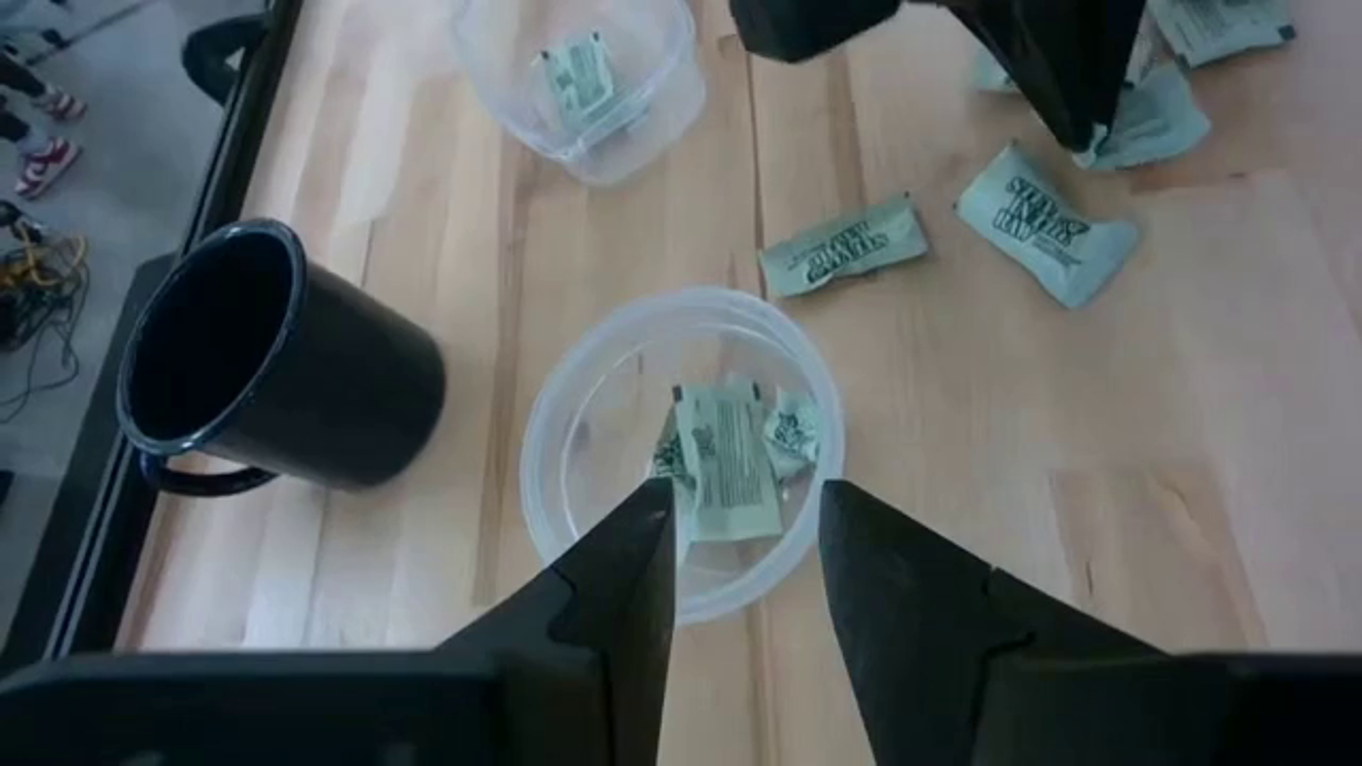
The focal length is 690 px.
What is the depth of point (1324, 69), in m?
0.225
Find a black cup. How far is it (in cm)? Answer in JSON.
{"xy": [281, 375], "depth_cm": 25.0}
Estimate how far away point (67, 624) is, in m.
0.351
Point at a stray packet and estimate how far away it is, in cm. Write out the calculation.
Pixel: (1071, 252)
Opposite edges: (985, 170), (1110, 276)
Size in the image = √((1110 − 985)² + (276 − 170)²) = 164 px
Real size ≈ 5.7 cm
Distance from the camera = focal length × real size ÷ size in the image = 690 × 5.7 ÷ 164 = 24.0 cm
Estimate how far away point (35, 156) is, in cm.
292.1
